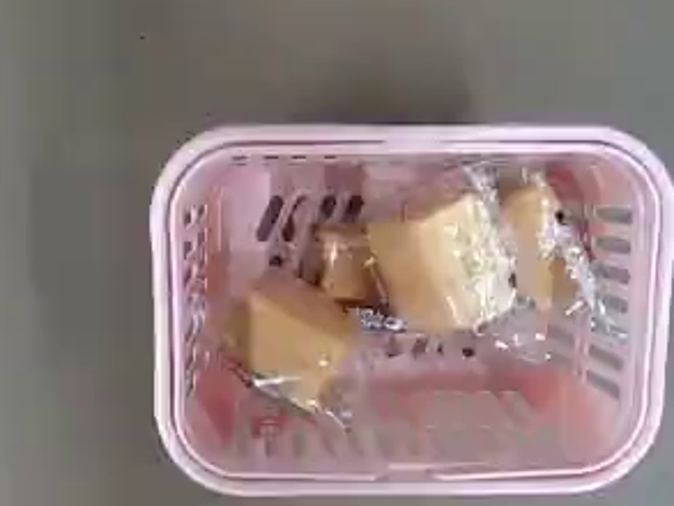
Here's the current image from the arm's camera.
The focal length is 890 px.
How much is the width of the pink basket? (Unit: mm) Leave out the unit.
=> 275
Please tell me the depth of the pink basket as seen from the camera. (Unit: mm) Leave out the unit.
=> 577
